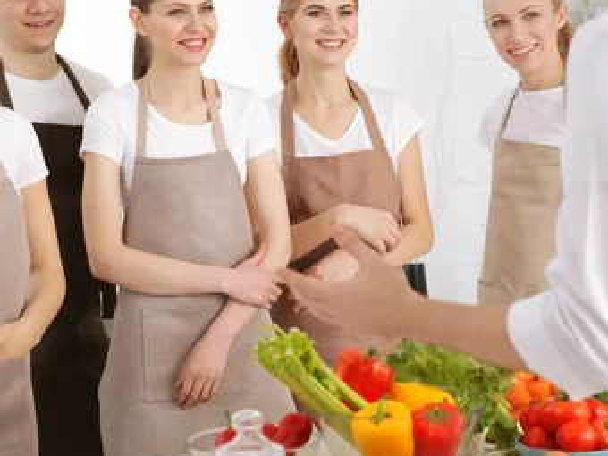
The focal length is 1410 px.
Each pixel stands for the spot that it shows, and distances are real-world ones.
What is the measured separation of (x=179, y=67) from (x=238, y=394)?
0.72 meters

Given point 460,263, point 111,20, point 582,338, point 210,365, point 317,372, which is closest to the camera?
point 582,338

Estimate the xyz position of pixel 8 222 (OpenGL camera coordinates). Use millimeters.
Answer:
(-573, 10, -2720)

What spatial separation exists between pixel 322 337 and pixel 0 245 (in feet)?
2.75

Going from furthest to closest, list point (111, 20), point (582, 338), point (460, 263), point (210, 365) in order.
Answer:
1. point (111, 20)
2. point (460, 263)
3. point (210, 365)
4. point (582, 338)

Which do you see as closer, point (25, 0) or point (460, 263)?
point (25, 0)

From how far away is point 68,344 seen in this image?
10.7 ft

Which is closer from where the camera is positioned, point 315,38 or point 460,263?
point 315,38

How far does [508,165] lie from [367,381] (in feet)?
4.76

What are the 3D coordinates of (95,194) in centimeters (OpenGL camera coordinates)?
(-44, 7, -297)

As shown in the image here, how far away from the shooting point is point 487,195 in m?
4.20

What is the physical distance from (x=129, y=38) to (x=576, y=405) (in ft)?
11.6

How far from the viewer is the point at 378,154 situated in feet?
11.0

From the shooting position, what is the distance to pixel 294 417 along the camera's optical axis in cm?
212

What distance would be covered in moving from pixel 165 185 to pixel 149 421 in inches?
19.8

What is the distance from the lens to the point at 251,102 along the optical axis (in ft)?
10.3

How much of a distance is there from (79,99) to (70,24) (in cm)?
226

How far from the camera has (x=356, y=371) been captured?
2.13 meters

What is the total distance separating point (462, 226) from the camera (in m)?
4.27

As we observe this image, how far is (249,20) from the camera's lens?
16.1ft

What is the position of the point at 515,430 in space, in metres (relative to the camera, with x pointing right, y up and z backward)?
(0.33, -0.31, -2.21)

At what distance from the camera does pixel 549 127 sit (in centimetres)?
341

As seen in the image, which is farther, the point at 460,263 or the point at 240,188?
the point at 460,263
